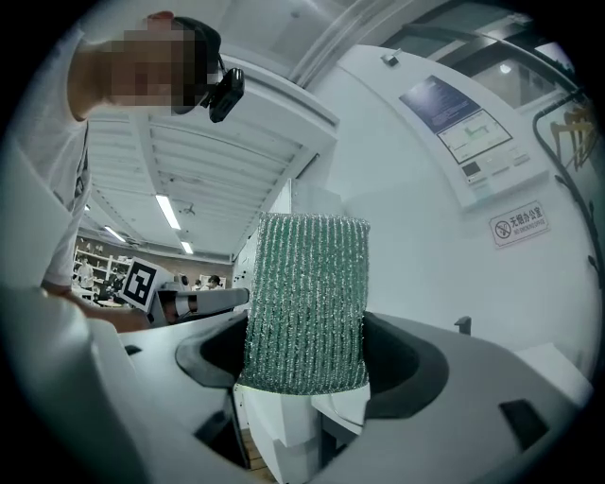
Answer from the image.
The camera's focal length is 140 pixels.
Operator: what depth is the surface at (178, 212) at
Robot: approx. 91.0 inches
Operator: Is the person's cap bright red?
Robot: No, it's dark.
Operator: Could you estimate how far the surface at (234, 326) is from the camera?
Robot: approx. 3.2 inches
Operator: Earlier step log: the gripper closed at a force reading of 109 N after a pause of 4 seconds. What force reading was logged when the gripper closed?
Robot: 109 N
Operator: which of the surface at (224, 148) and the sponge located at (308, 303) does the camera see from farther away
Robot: the surface at (224, 148)
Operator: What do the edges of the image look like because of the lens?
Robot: The corners are dark, leaving a rounded fisheye view.
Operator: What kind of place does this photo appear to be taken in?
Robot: It appears to be an indoor office or workshop with white walls.
